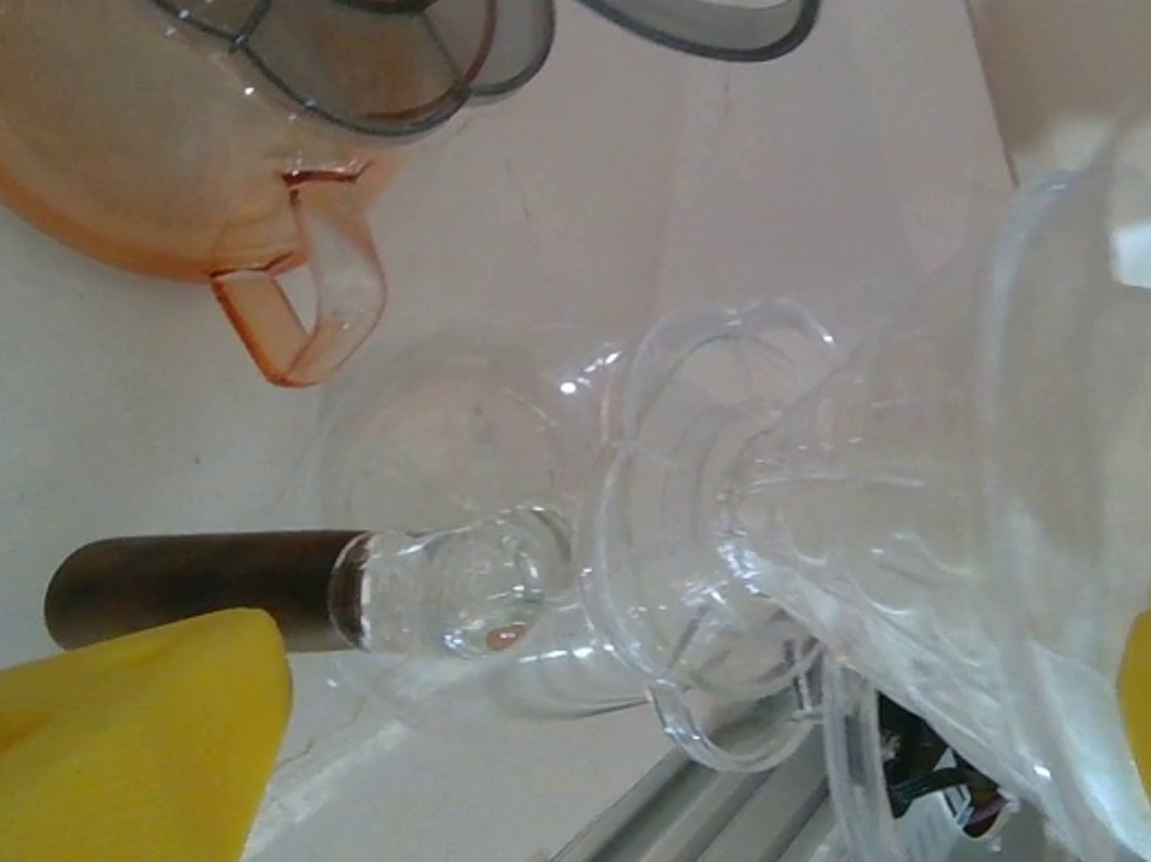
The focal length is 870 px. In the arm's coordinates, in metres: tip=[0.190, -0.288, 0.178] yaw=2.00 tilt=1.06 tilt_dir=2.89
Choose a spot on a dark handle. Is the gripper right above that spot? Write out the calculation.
Dark handle: pixel (128, 586)
Going straight down, the gripper lands at: (370, 638)
Error right in the image ≈ -0.024 m
Error up in the image ≈ 0.009 m
Image right, in the arm's axes = (cos(yaw), sin(yaw)) = (cos(2.00), sin(2.00)) = (-0.416, 0.909)
Image up, in the arm's axes = (-sin(yaw), cos(yaw)) = (-0.909, -0.416)
Move = error right * image right + error up * image up = -0.024 * (-0.416, 0.909) + 0.009 * (-0.909, -0.416) = (0.002, -0.026) m
Goal = tip + move = (0.190, -0.288) + (0.002, -0.026) = (0.192, -0.314) m
Length of the move = sqrt(0.002^2 + (-0.026)^2) = 0.026 m
Lined up (within 0.02 m)? 0.026 >= 0.02, so no
